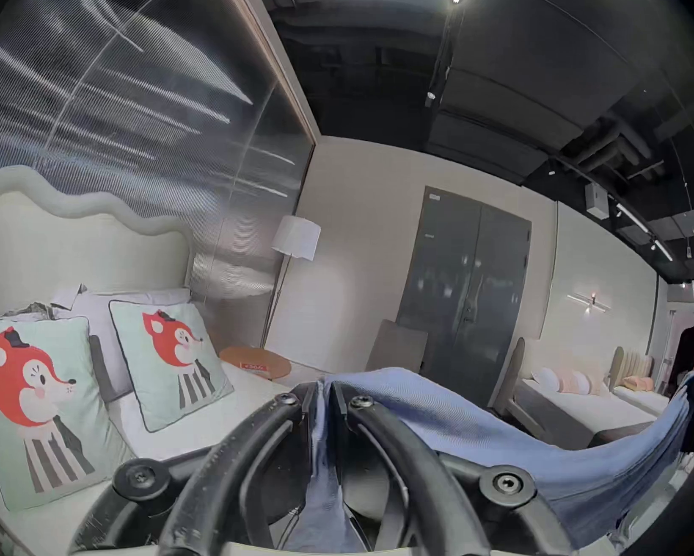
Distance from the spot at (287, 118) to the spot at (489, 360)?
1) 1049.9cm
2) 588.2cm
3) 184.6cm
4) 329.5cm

4

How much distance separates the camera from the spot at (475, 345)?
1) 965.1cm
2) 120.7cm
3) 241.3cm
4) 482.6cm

3

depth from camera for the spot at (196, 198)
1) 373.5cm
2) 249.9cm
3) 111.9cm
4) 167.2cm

3

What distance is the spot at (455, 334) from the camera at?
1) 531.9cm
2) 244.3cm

2

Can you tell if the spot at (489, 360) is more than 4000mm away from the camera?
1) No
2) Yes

1

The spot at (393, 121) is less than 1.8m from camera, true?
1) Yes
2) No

2

